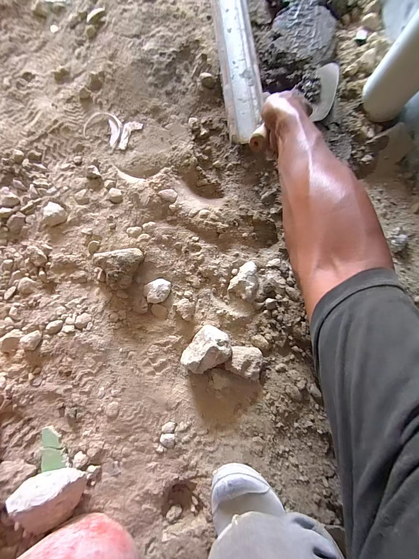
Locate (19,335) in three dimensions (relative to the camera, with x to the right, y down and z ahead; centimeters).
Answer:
(-38.6, 11.4, 50.2)

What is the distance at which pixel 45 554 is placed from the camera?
0.355 m

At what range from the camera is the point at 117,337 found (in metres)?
0.512

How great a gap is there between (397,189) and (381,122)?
159 millimetres

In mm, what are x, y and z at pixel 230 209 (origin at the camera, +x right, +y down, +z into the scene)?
(45, -155, 544)

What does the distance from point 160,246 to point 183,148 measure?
23.1 centimetres

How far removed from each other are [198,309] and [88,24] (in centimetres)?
79.8

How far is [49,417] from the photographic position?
1.610 ft

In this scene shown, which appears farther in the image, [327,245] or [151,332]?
[151,332]

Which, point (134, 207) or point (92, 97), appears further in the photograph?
point (92, 97)

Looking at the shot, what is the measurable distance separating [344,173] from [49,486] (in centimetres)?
64.7

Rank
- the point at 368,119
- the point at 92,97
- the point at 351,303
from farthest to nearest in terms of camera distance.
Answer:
the point at 92,97 → the point at 368,119 → the point at 351,303

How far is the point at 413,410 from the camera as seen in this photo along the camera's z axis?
13.7cm

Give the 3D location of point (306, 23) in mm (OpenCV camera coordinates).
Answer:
(220, -580, 561)

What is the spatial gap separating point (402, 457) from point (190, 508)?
0.516m

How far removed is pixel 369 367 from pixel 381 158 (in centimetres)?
56.2

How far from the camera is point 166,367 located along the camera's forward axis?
50.0 centimetres

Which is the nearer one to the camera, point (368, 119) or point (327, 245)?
point (327, 245)

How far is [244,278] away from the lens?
50.0cm

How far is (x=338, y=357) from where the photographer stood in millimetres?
175

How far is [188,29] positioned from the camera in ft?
1.999

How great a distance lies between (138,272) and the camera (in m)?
0.524

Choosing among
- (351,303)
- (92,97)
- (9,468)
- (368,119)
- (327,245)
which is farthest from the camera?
(92,97)
